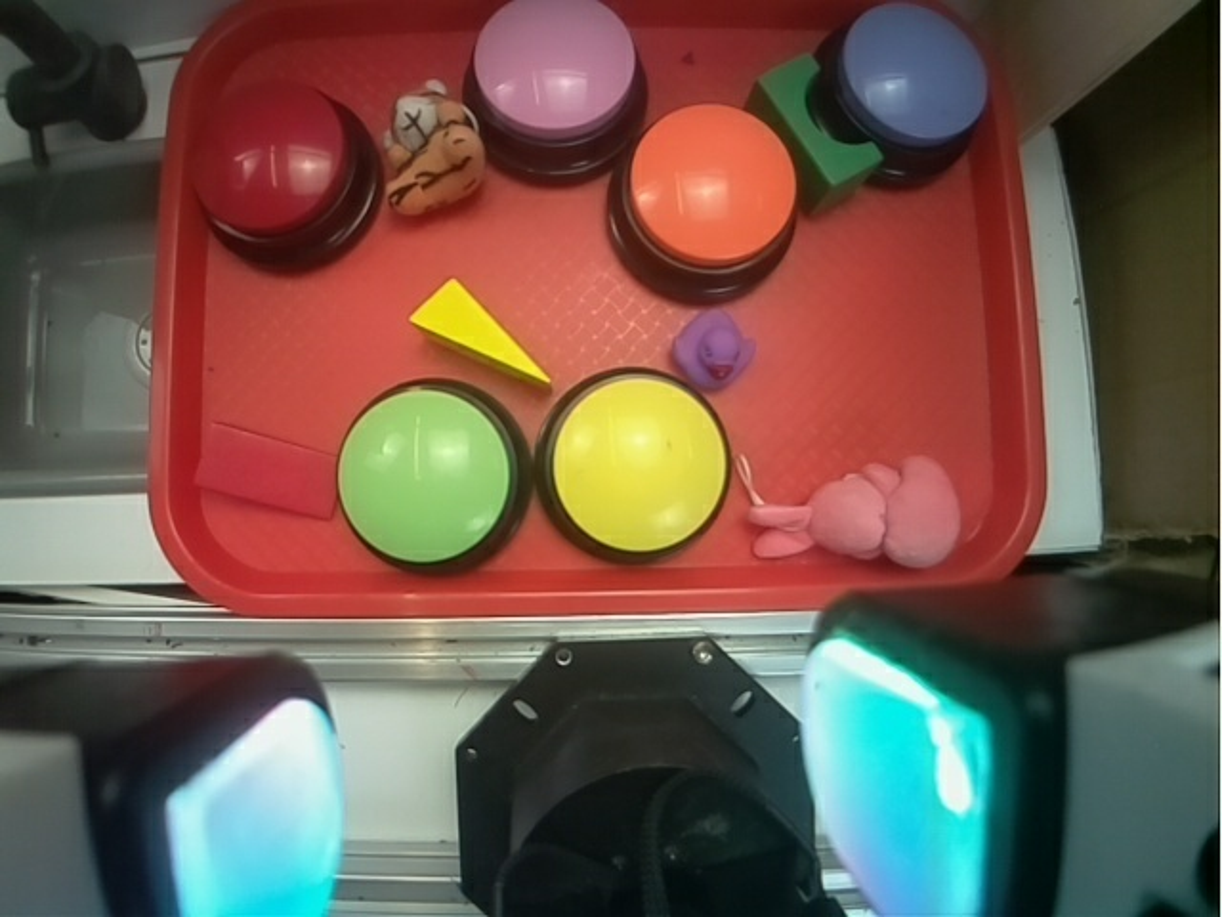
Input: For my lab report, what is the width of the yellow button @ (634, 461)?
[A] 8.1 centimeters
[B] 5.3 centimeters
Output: [A] 8.1 centimeters
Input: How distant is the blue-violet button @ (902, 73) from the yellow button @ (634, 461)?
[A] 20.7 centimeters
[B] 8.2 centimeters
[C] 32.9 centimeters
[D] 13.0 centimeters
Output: [A] 20.7 centimeters
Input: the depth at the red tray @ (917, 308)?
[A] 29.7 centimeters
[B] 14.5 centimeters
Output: [A] 29.7 centimeters
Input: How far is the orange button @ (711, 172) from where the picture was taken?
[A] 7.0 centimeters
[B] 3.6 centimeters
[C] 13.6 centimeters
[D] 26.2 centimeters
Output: [D] 26.2 centimeters
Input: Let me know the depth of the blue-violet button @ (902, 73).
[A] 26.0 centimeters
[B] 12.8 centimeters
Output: [A] 26.0 centimeters
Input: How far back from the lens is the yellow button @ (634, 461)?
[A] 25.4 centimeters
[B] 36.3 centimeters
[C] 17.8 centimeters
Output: [A] 25.4 centimeters
